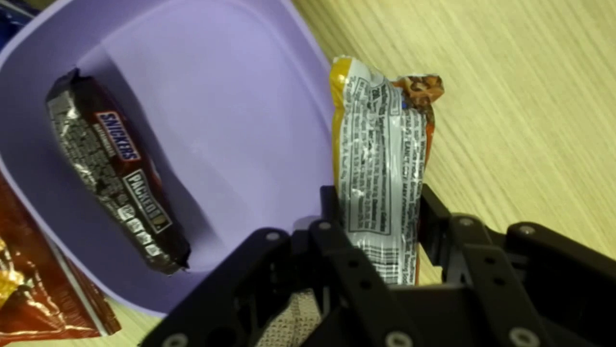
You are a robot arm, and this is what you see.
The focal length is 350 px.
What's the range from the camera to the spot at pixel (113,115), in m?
0.191 metres
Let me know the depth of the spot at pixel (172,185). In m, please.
0.220 metres
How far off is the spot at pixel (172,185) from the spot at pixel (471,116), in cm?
18.7 centimetres
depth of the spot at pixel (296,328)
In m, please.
0.250 metres
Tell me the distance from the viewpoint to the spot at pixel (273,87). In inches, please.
8.0 inches
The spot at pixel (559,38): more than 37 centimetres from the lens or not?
No
